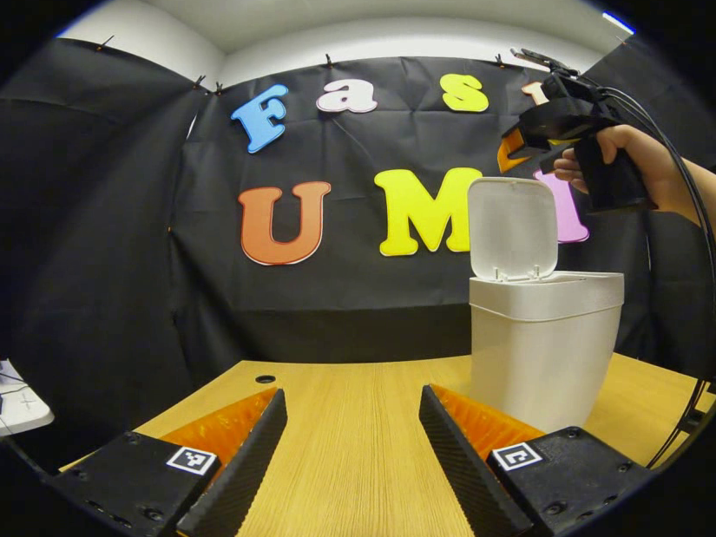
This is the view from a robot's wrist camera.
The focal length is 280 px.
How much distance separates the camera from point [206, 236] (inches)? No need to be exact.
It's roughly 31 in from the lens.

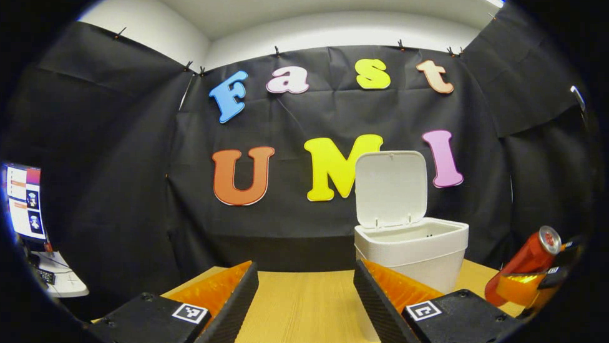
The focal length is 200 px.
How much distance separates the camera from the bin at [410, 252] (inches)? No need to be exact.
It's roughly 9 in from the lens.

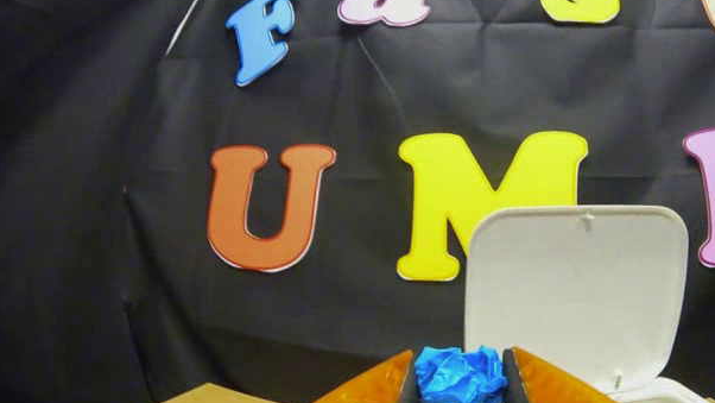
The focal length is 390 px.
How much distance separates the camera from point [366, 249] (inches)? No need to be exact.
It's roughly 25 in from the lens.

